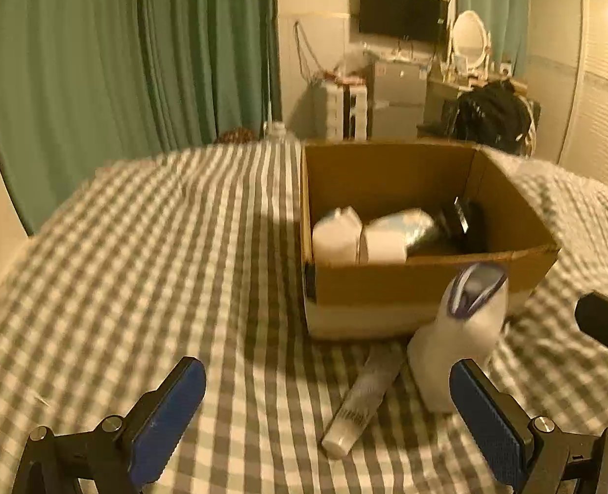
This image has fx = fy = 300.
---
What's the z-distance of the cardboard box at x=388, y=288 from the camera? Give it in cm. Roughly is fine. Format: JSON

{"estimate_cm": 19}

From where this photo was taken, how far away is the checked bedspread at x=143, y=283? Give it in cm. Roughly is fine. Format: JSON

{"estimate_cm": 24}

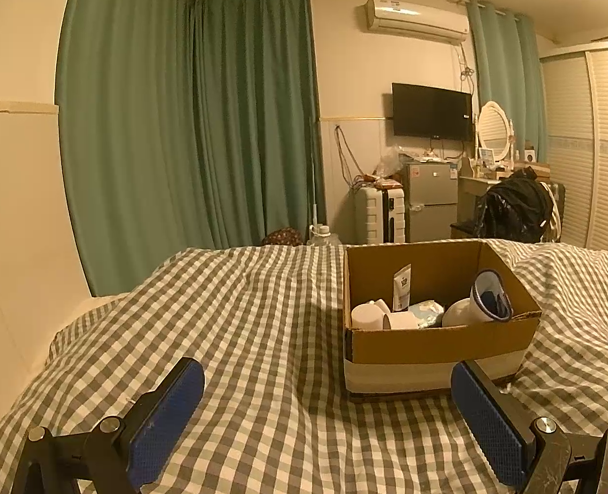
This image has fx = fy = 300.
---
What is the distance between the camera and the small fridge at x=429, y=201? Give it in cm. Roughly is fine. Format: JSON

{"estimate_cm": 193}

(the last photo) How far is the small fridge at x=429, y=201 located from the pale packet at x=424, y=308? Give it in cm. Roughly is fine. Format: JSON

{"estimate_cm": 172}

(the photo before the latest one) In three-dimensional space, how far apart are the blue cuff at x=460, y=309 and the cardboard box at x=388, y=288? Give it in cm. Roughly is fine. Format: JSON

{"estimate_cm": 6}

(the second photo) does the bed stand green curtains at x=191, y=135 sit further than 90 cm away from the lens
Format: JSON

{"estimate": true}

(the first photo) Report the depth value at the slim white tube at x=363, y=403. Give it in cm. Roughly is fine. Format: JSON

{"estimate_cm": 20}

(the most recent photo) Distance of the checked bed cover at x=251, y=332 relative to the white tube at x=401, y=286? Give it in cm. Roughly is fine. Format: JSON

{"estimate_cm": 20}

